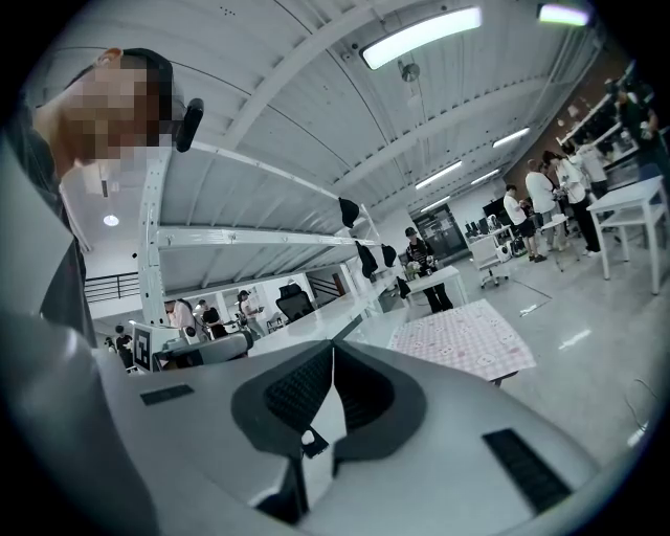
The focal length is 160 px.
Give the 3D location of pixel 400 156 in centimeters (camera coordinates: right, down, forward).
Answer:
(120.1, -204.0, 249.6)

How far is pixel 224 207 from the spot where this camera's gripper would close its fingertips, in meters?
1.069

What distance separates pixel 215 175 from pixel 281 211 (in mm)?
587

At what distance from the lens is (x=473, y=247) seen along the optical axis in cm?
223.2

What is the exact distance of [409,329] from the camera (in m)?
1.049

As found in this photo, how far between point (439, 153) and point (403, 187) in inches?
51.97

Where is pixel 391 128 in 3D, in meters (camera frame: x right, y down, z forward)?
(0.792, -1.987, 1.792)

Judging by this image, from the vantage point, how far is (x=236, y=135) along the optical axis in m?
1.032

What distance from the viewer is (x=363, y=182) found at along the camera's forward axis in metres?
3.042

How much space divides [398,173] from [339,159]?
1644 mm

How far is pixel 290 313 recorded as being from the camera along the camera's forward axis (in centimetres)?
188.8

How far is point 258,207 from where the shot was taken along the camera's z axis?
0.976m

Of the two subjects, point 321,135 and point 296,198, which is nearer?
point 296,198

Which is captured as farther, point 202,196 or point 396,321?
point 396,321

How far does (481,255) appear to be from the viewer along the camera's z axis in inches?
85.79

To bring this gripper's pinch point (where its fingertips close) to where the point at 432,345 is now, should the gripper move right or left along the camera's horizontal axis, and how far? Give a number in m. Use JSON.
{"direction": "right", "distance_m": 0.534}

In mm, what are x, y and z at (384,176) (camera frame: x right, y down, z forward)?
(1033, -1898, 3032)

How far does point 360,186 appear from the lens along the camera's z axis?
3137mm

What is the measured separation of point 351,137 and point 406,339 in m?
2.426

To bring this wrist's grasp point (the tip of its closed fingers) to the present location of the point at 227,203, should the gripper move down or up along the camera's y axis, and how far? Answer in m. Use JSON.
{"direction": "up", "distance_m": 0.424}

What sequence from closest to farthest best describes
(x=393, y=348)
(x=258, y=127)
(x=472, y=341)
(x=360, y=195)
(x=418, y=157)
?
(x=472, y=341) < (x=393, y=348) < (x=258, y=127) < (x=418, y=157) < (x=360, y=195)

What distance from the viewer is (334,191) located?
2.734 m

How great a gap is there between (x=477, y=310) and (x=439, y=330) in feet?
0.951

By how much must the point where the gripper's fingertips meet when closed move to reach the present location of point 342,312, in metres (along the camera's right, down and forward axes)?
(0.041, 0.192, 0.687)

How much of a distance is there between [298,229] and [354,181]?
1.619m

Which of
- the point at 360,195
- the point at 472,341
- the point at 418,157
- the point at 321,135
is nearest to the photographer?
the point at 472,341
